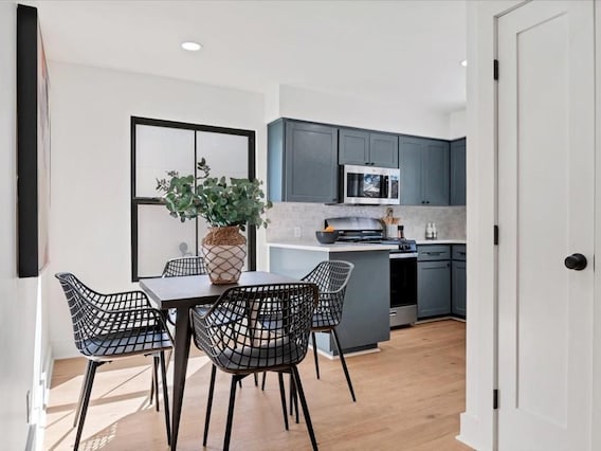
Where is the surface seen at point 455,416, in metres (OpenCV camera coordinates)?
(0.94, 1.16, 2.61)

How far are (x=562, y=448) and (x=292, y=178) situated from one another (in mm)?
3287

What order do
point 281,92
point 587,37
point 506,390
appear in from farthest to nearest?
point 281,92 > point 506,390 > point 587,37

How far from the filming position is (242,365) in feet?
6.65

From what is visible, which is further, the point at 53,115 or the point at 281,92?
the point at 281,92

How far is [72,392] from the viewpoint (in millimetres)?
3078

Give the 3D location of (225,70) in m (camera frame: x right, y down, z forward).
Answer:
(-0.69, -1.44, 4.07)

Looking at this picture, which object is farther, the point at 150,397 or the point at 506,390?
the point at 150,397

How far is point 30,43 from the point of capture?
1.76 metres

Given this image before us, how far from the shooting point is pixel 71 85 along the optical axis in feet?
12.8

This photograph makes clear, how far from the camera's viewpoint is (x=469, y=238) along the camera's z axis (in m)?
2.30

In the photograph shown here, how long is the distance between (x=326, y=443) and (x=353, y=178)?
3.11 m

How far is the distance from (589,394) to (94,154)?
4.00 metres

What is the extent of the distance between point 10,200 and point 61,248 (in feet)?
8.13

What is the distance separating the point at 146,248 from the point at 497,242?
3.29 metres

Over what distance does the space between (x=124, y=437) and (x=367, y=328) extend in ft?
7.07

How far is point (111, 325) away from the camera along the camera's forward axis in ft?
7.64

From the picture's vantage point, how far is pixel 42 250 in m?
2.51

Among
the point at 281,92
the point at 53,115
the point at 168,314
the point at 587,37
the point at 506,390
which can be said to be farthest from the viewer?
the point at 281,92

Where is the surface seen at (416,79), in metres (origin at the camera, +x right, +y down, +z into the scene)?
(1.17, -1.46, 4.34)

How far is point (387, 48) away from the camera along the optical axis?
11.6 feet

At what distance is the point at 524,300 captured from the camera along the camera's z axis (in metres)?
2.01

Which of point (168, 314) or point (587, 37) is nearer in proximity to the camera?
point (587, 37)
